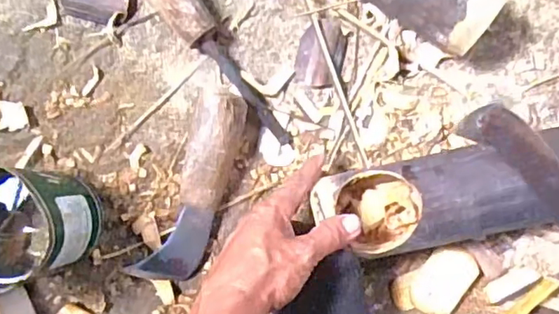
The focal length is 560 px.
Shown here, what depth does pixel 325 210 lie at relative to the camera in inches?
18.37

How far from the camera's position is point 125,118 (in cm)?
55.2

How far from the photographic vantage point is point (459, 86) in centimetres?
53.9

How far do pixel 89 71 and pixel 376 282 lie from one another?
352 millimetres

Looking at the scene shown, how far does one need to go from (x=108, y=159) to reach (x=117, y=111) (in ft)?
0.16

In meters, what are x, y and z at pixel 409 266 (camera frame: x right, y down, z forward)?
(0.124, 0.105, 0.532)

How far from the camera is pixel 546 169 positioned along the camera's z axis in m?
0.34

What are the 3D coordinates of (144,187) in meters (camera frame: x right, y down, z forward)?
(-0.134, 0.030, 0.548)

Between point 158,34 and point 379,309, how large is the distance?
34.6cm

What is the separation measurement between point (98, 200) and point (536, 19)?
46.6cm

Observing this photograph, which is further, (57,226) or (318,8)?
(318,8)

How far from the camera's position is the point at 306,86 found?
0.55 metres

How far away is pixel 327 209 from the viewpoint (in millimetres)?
466

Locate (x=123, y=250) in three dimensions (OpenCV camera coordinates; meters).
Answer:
(-0.153, 0.092, 0.545)

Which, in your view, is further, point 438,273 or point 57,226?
point 438,273

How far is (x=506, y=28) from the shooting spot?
21.54 inches

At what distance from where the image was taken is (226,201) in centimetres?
54.2

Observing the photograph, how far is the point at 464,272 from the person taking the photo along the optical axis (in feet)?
1.72

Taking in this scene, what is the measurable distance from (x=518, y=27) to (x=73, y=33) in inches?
17.40

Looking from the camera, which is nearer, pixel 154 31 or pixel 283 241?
pixel 283 241
